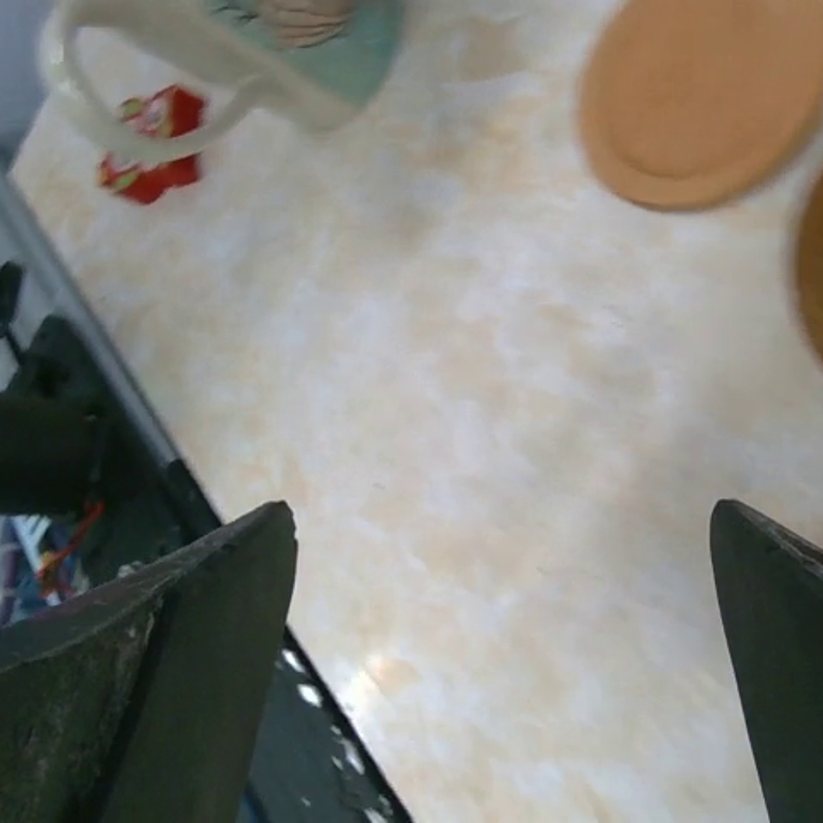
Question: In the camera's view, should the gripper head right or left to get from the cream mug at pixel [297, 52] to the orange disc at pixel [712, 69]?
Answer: Right

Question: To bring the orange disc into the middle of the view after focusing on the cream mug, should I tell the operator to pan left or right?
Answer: Right

